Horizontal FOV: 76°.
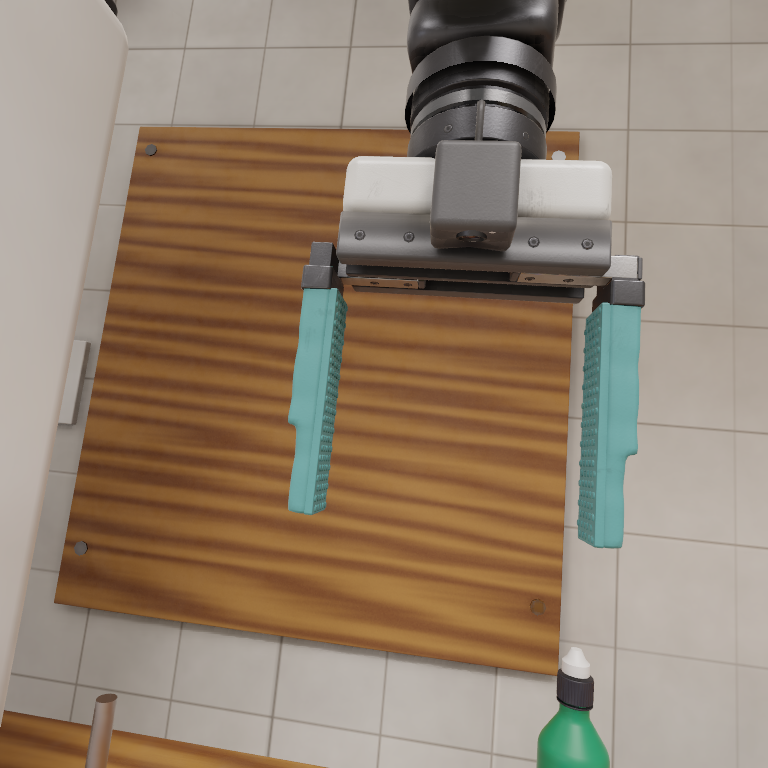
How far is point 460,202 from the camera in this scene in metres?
0.181

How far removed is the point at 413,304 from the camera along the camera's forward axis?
977 mm

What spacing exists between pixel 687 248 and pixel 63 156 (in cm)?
102.1

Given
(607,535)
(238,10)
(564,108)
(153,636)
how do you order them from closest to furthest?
(607,535)
(153,636)
(564,108)
(238,10)

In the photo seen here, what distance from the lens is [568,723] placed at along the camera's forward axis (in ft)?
1.549

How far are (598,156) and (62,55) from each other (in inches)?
37.03

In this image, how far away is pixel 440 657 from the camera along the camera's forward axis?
2.860 feet

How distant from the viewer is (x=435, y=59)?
21.0 cm

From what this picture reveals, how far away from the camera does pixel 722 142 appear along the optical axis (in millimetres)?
983

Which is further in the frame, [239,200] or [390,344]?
[239,200]

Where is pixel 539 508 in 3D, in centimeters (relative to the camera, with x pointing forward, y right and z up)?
(89.2, 28.2, -22.6)

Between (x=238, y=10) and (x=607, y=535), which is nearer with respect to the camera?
(x=607, y=535)

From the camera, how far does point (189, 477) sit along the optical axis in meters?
0.974

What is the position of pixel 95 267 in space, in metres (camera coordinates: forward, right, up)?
(1.098, -0.644, 0.260)

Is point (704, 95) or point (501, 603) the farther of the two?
point (704, 95)

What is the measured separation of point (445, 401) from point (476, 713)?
1.830 ft

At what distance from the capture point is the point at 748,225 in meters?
0.952

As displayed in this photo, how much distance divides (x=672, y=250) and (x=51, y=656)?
1461 mm

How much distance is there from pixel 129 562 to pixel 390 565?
0.512 metres

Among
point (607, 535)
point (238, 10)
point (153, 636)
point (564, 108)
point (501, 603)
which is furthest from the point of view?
point (238, 10)

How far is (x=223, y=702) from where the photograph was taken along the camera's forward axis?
3.036 ft

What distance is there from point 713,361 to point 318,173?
86.6 centimetres

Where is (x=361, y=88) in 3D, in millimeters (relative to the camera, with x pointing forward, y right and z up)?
(1093, -50, 656)
